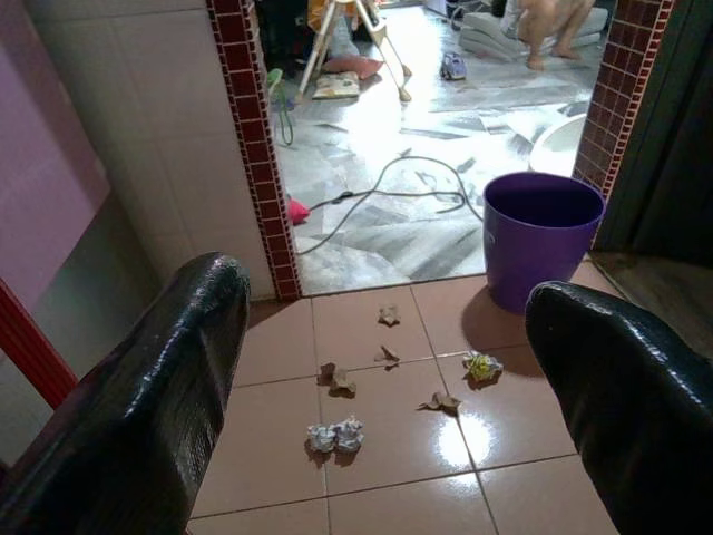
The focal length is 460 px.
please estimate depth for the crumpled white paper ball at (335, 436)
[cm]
89.5 cm.
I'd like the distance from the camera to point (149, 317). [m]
0.072 m.
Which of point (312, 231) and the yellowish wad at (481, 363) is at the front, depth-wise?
The yellowish wad at (481, 363).
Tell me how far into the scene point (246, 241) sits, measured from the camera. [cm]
112.4 cm.
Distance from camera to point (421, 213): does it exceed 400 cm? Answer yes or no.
No.
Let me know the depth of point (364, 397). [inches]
38.5 in.
